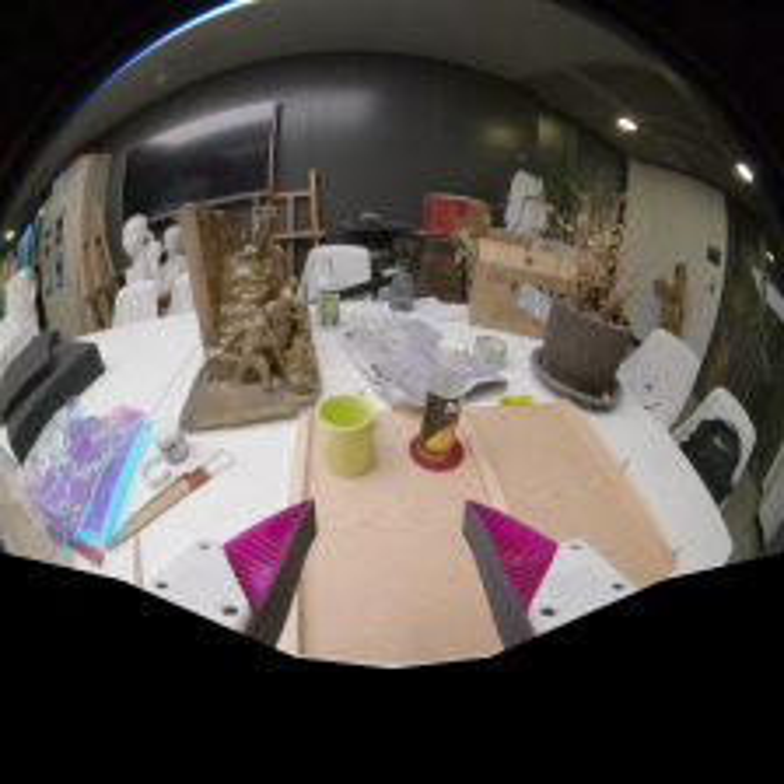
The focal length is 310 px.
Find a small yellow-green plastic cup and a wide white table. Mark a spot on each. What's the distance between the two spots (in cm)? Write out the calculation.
Small yellow-green plastic cup: at (348, 432), depth ≈ 37.4 cm
Wide white table: at (211, 491), depth ≈ 37.5 cm
Difference across the image ≈ 23.4 cm
Depth difference = 37.5 − 37.4 = 0.1 cm
Distance = √(difference across the image² + depth difference²) = √(23.4² + 0.1²) = 23.4 cm
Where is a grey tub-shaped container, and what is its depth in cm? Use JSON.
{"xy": [582, 351], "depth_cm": 56.5}
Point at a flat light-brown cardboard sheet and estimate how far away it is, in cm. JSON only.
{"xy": [393, 544], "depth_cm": 34.3}
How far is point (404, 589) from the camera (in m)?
0.29
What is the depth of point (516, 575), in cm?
8.4
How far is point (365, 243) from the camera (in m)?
2.23
